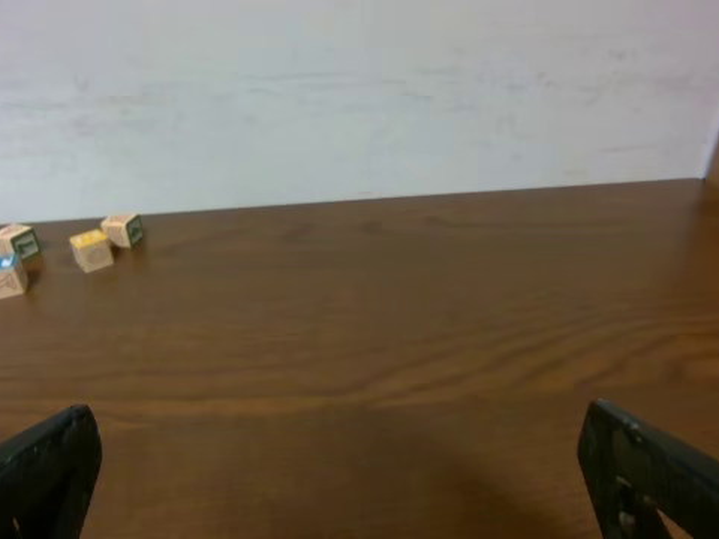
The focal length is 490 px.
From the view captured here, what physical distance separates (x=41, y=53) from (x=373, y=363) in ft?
1.555

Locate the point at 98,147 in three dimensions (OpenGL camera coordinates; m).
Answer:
(-0.303, 0.141, -0.542)

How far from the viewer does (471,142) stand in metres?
0.602

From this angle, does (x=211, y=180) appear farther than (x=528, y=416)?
Yes

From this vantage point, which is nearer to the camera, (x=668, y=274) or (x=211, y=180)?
(x=668, y=274)

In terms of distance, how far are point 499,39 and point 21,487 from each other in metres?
0.594

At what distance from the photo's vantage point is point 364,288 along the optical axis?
0.446 meters

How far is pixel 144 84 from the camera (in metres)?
0.517

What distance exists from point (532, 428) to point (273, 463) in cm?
16.1

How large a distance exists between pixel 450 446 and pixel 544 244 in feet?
0.944

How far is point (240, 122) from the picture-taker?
1.807 ft

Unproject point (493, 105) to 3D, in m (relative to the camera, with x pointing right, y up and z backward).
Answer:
(0.157, 0.194, -0.582)

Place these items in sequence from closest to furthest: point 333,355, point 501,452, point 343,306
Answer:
point 501,452, point 333,355, point 343,306

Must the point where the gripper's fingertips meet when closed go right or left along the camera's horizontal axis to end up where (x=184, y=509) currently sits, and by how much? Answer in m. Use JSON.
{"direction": "left", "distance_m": 0.089}

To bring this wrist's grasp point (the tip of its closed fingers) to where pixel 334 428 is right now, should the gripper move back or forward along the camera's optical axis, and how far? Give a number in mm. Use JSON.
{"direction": "forward", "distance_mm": 213}

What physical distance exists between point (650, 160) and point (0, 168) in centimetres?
80.3

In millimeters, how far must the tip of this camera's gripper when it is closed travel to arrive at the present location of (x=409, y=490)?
201

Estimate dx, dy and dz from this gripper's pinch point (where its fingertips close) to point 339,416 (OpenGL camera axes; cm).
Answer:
(-0.7, -6.1, -22.1)

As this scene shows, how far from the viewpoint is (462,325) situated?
15.72 inches

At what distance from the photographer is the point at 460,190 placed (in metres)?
0.633

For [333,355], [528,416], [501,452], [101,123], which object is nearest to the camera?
[501,452]

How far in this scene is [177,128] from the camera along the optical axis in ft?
1.785

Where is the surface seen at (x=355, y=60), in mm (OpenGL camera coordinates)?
(-5, 231, -535)

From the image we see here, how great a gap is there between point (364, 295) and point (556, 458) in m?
0.203

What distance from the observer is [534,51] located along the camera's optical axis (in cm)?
55.8

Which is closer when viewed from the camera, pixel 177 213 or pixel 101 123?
pixel 101 123

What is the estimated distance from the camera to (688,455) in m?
0.074
